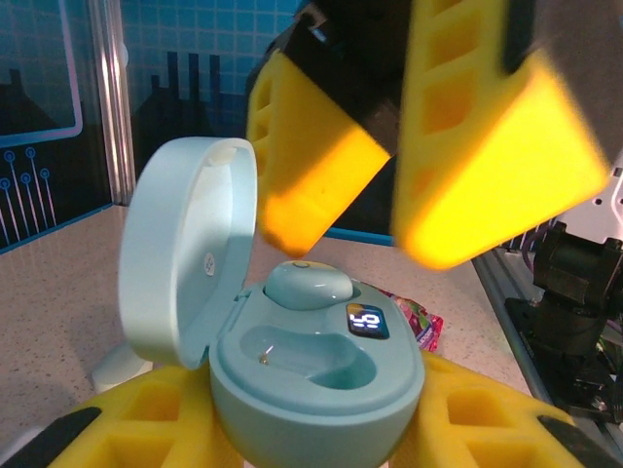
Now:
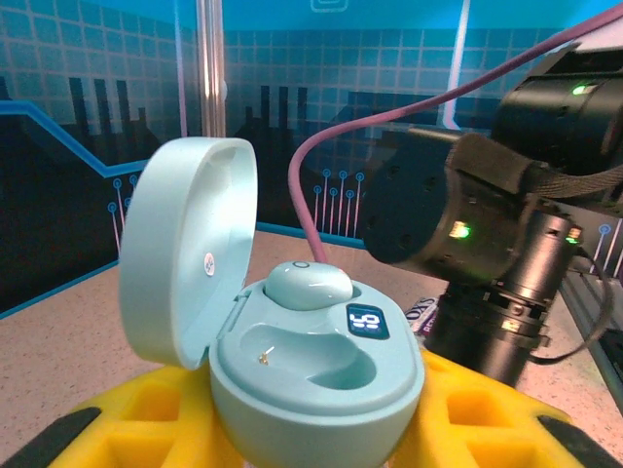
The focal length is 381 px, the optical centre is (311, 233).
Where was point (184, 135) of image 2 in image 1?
[77, 104]
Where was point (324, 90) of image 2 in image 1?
[239, 58]
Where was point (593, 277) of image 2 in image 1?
[503, 250]
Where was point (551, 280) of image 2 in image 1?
moved
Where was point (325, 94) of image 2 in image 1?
[240, 63]
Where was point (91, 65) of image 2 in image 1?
out of view
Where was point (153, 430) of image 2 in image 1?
on the gripper
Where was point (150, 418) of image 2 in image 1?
on the gripper
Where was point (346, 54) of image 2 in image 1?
[260, 19]
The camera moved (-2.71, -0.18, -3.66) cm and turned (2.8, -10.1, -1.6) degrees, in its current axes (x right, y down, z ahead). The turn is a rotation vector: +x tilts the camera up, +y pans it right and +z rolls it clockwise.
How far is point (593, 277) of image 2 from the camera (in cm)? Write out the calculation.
Same point in image 1: (503, 250)
Lens distortion: small
Without the rotation = (503, 250) rotated by (-2.8, 10.1, 1.6) degrees = (597, 279)
Shift in x = 597 - 593 = 4 px, too small to triangulate
Estimated depth ~ 66.9 cm
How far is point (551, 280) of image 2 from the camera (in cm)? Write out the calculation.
Same point in image 1: it moved, so can't triangulate
Estimated depth ~ 20.1 cm
